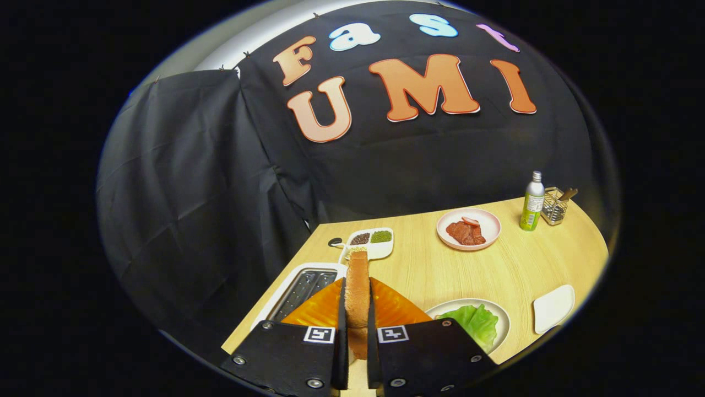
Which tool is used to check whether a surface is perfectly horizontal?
A spirit level
What distance is the spot at pixel (300, 286) from the camera at? Use centimeters.
27.2
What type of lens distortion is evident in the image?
Wide-angle fisheye distortion
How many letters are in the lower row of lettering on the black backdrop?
There are three letters in the lower row.
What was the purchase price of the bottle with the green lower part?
The photo does not reveal what the bottle cost.
depth check: point (275, 213) vs point (259, 305), which is farther
point (275, 213)
